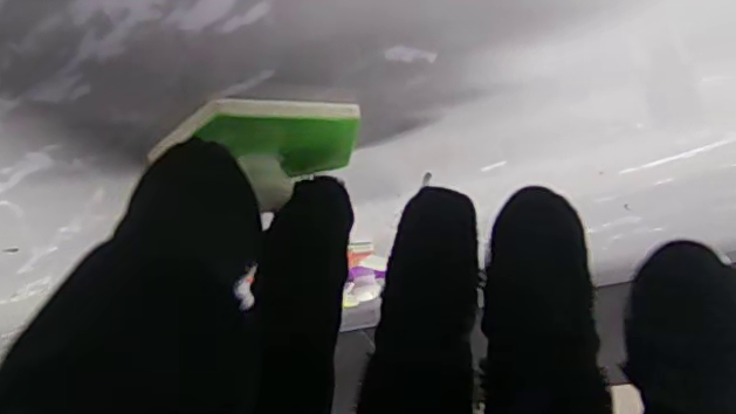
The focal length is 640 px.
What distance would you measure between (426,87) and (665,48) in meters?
0.05

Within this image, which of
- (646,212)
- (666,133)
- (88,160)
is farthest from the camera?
(646,212)

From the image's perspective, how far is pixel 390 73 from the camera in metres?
0.12

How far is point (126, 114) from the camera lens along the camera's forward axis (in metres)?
0.11

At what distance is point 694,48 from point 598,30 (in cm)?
2.9

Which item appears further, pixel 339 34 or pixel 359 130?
pixel 359 130

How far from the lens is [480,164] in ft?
0.58

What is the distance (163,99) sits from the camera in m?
0.11

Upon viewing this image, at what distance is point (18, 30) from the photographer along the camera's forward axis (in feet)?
0.27

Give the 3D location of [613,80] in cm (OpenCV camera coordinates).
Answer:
(5.2, -2.7, 13.8)

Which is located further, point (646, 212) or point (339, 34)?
point (646, 212)

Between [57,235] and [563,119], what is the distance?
0.13m

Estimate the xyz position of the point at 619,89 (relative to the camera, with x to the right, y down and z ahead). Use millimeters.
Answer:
(55, -26, 145)

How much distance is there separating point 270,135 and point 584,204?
0.540 ft

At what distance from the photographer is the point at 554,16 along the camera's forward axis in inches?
4.25

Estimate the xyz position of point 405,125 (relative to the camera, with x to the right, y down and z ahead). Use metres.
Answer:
(0.008, -0.018, 0.141)

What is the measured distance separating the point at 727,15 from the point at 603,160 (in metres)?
0.08

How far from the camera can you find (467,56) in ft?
0.38

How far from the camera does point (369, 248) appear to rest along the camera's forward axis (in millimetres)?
255

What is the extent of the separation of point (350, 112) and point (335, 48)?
23 mm

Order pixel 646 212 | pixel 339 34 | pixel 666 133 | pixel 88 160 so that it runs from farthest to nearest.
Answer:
pixel 646 212, pixel 666 133, pixel 88 160, pixel 339 34

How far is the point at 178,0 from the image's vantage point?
84 millimetres
